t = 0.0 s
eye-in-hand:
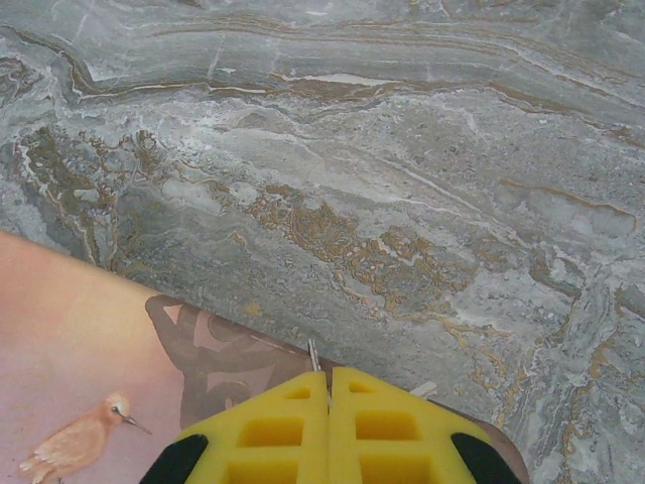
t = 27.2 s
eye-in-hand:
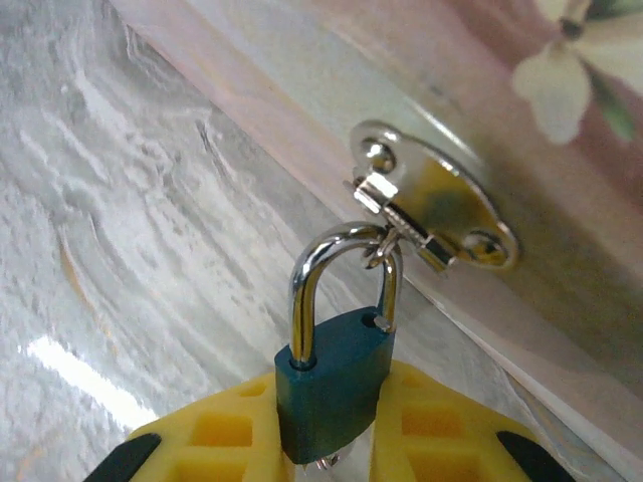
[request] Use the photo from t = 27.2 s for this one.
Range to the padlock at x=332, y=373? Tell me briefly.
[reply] Roughly 6.9 cm.
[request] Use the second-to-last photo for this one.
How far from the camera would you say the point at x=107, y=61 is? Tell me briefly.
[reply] Maybe 26.0 cm.
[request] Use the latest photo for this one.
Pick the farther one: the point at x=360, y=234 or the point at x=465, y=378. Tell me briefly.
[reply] The farther one is the point at x=465, y=378.
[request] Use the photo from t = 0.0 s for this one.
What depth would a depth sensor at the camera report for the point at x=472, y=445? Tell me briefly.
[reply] The camera is 6.0 cm from the point at x=472, y=445.
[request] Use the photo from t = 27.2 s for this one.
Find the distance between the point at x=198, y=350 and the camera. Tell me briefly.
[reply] 11.5 cm from the camera.
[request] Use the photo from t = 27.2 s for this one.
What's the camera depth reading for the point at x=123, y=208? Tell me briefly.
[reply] The point at x=123, y=208 sits about 12.0 cm away.
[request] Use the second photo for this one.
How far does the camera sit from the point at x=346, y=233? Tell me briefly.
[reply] Somewhere near 6.7 cm.
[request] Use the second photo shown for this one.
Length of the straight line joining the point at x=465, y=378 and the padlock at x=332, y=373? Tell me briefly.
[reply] That's roughly 6.3 cm.
